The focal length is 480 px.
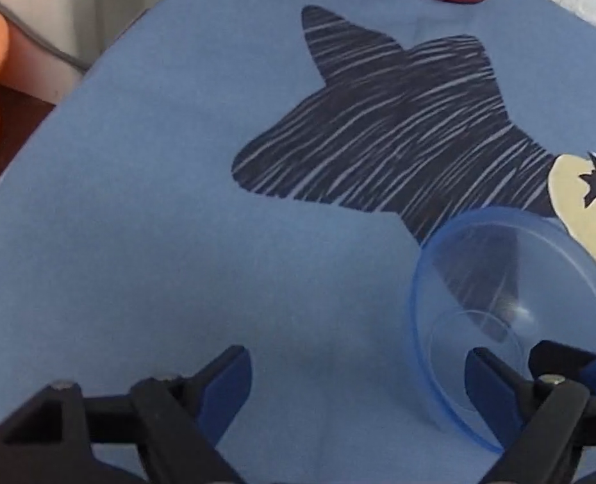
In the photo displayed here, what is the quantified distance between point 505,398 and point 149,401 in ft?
0.270

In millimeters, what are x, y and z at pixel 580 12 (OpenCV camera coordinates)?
(294, -249, 402)

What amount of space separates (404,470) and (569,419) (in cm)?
10.4

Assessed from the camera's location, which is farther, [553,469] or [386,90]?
[386,90]

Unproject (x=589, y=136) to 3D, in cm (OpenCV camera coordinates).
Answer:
(20.7, -7.7, 29.2)

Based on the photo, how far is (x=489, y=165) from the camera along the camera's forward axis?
251 mm

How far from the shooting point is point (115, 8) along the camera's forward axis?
1.341 ft

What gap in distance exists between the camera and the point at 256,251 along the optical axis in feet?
0.649

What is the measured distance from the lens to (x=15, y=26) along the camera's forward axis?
34.6 centimetres

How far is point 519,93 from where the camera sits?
0.967ft

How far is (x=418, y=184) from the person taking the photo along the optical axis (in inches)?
9.16

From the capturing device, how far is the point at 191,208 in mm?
202

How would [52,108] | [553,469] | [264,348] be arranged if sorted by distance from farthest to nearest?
[52,108]
[264,348]
[553,469]

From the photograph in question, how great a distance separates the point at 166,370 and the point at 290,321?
5.2 cm

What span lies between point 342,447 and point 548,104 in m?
0.272

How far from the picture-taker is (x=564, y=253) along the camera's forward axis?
0.178 meters

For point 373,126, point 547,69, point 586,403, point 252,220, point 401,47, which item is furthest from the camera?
point 547,69

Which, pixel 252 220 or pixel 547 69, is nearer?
pixel 252 220

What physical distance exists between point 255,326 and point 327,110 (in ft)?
0.405

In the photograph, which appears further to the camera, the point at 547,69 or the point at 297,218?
the point at 547,69

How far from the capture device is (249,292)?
18.8 cm

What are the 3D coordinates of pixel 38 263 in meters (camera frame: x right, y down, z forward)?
(-0.107, 0.009, 0.175)

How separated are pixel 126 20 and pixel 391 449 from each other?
18.57 inches
